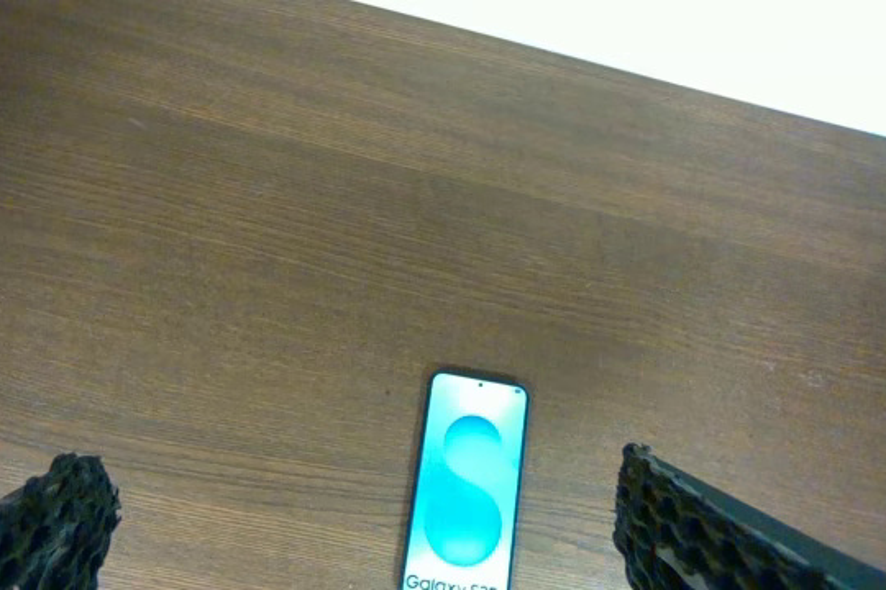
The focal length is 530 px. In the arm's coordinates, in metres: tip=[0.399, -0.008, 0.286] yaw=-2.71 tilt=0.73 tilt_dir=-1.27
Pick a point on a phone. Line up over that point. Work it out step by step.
Phone: pixel (471, 456)
Going straight down, the gripper lands at: (315, 449)
Error right in the picture: about 0.112 m
Error up in the picture: about -0.004 m
Picture right, in the arm's axes = (cos(yaw), sin(yaw)) = (cos(-2.71), sin(-2.71)) = (-0.908, -0.418)
Picture up, in the arm's axes = (-sin(yaw), cos(yaw)) = (0.418, -0.908)
Move = error right * picture right + error up * picture up = 0.112 * (-0.908, -0.418) + (-0.004) * (0.418, -0.908) = (-0.103, -0.043) m
Goal = tip + move = (0.399, -0.008) + (-0.103, -0.043) = (0.296, -0.051) m
Distance to move = sqrt((-0.103)^2 + (-0.043)^2) = 0.112 m
Already lined up (within 0.02 m)? 0.112 >= 0.02, so no
